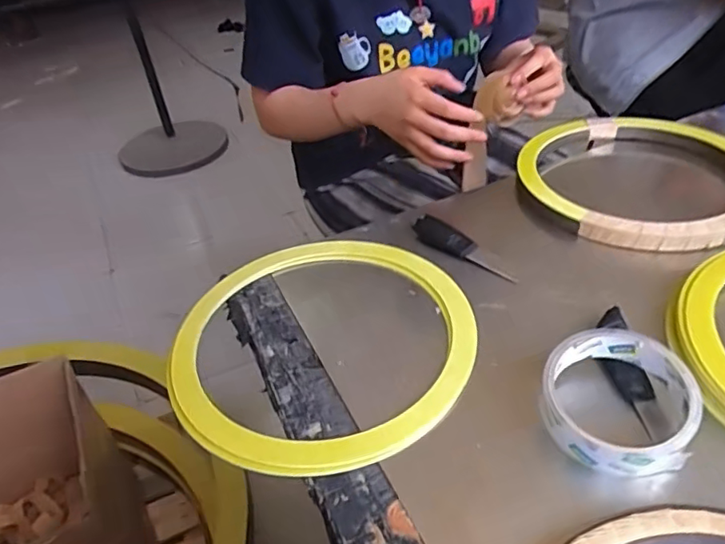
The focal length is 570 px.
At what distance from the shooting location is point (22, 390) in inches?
32.75

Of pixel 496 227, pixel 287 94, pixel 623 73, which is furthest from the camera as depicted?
pixel 623 73

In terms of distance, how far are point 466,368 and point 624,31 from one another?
3.123 feet

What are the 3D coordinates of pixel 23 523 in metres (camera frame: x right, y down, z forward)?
(-0.533, 0.395, 0.899)

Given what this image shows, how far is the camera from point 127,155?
2318 mm

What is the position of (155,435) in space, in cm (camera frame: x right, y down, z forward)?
(-37.7, 29.7, 104.0)

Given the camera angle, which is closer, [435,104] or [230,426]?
[230,426]

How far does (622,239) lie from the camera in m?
0.484

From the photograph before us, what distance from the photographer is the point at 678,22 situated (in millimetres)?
1012

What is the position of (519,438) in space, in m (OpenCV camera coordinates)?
(0.100, 0.107, 0.366)

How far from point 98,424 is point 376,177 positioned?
64.7cm

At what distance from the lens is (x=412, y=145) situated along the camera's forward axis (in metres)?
0.685

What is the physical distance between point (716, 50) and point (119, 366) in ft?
4.138

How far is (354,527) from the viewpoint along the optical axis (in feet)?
1.050

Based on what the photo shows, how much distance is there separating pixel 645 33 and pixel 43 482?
1309 millimetres

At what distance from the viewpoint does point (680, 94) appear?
3.493ft

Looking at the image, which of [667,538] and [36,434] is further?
[36,434]

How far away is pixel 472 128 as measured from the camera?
0.657 meters

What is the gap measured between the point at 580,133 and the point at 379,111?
0.742ft

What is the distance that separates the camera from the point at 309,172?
89.8 centimetres

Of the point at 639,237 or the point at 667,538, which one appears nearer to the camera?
the point at 667,538

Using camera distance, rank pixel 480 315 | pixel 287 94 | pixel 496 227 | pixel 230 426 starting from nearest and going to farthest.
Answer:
1. pixel 230 426
2. pixel 480 315
3. pixel 496 227
4. pixel 287 94

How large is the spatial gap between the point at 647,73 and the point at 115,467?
1171 mm
